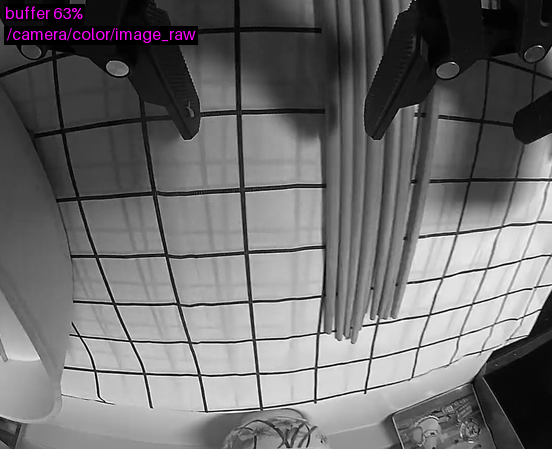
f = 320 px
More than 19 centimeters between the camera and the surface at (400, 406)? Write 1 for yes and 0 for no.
1
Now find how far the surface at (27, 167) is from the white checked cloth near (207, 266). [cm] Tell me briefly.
I'd say 11.3 centimeters.
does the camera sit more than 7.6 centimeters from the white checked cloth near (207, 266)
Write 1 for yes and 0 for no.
1
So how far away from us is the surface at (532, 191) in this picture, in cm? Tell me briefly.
The depth is 18.1 centimeters.
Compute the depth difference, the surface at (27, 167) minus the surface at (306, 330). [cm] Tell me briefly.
Depth difference is -10.5 centimeters.
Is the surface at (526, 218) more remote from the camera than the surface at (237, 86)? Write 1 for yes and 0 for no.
1
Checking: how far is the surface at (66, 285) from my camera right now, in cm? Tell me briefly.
I'd say 14.7 centimeters.
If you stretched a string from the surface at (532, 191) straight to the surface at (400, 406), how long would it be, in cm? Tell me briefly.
~29.6 centimeters
